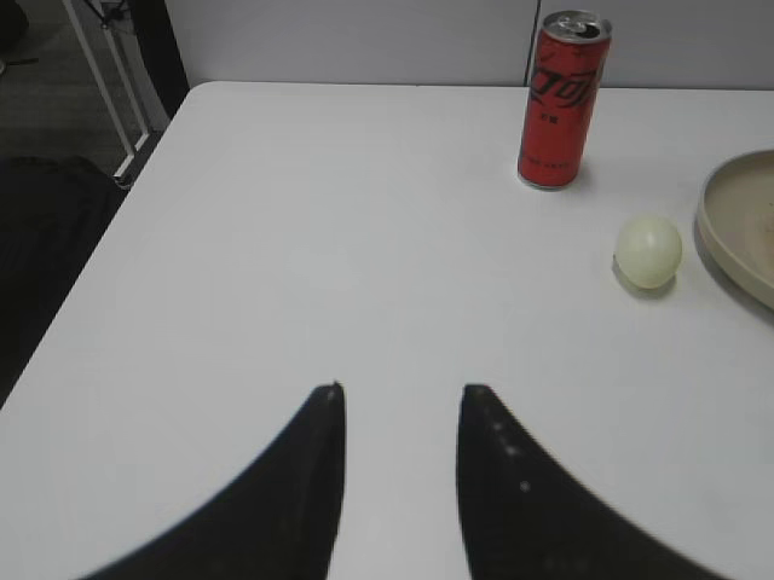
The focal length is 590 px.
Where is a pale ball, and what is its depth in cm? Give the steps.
Pixel: (650, 253)
Opposite edges: (648, 215), (648, 290)
Span in pixels = 290 - 215 = 75 px
Actual span ≈ 5.2 cm
Distance from the camera = focal length * actual span / span in pixels = 590 * 5.2 / 75 = 40.9 cm
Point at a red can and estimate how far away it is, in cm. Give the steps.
Pixel: (565, 99)
Opposite edges: (529, 91), (593, 107)
Span in pixels = sqrt((593 - 529)^2 + (107 - 91)^2) = 66 px
Actual span ≈ 5.1 cm
Distance from the camera = focal length * actual span / span in pixels = 590 * 5.1 / 66 = 45.6 cm
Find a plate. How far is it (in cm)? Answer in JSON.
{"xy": [738, 236], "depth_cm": 45.1}
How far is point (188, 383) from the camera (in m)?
0.40
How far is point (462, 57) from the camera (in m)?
0.63
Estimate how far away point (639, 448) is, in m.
0.35
